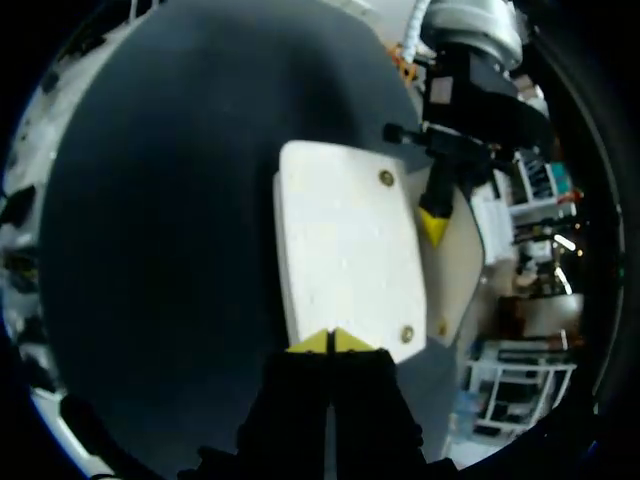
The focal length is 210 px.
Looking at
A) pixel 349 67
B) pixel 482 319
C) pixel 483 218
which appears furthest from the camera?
pixel 482 319

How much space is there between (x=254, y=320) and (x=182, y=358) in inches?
3.07

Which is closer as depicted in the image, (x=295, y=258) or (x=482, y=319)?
(x=295, y=258)

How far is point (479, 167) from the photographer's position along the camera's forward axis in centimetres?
14.1

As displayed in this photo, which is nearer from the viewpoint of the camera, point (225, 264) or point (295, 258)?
point (295, 258)

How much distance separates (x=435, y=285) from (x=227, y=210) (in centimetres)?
21.5

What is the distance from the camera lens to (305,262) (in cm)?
14.6

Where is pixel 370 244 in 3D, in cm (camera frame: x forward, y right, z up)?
(17.2, 3.3, 0.4)

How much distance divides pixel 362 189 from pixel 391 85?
45.1 centimetres

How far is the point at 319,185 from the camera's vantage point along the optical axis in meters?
0.16

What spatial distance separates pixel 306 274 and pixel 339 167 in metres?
0.09

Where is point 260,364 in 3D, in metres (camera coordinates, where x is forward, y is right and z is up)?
(0.171, -0.065, -0.107)

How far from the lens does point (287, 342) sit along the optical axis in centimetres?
19.0

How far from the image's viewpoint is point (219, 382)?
0.14m

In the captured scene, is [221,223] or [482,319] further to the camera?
[482,319]

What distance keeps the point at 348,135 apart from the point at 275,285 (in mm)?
231

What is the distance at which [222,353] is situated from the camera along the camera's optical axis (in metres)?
0.15

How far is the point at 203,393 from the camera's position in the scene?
0.13 meters

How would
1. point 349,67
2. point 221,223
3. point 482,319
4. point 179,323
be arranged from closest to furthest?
point 179,323 < point 221,223 < point 349,67 < point 482,319

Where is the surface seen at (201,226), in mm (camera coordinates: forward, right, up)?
(159, -111, 20)

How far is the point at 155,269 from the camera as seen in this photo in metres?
0.13

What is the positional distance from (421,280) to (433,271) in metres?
0.02

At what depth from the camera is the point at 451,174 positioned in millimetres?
153
